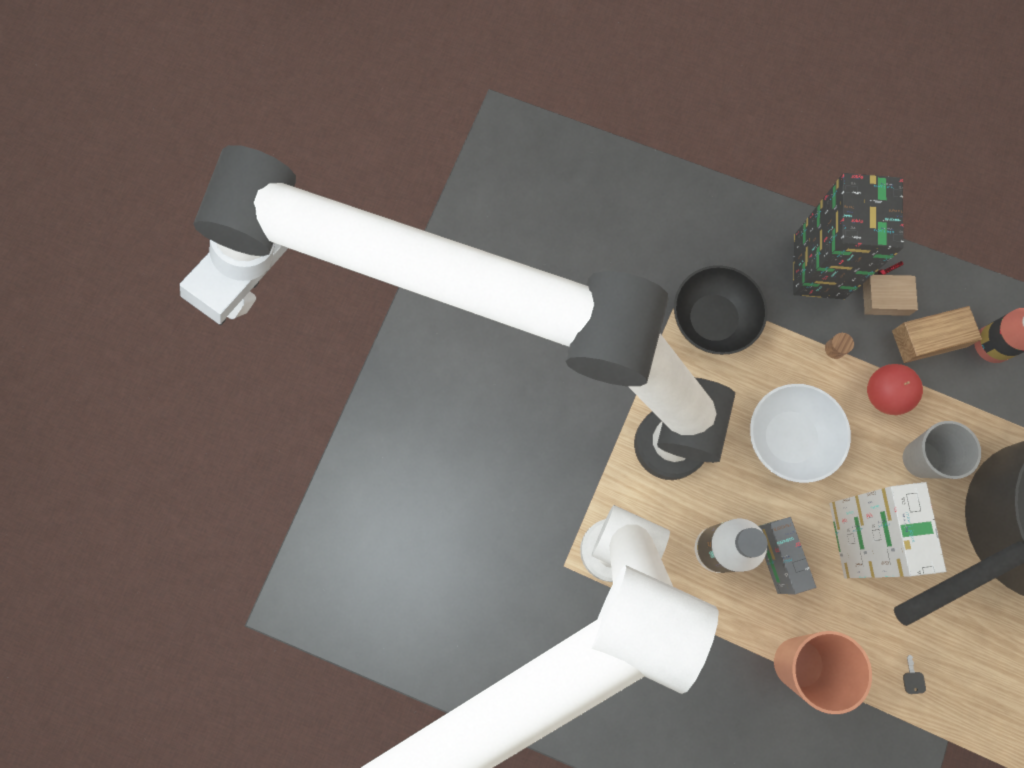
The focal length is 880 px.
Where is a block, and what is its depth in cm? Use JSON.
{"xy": [936, 334], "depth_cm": 107.8}
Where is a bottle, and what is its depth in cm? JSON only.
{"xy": [731, 546], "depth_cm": 92.5}
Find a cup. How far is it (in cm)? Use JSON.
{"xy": [943, 452], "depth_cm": 106.8}
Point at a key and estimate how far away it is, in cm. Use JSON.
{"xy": [913, 679], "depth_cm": 101.9}
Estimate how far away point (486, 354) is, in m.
1.11
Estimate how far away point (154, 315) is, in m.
1.94
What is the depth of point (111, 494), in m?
1.85
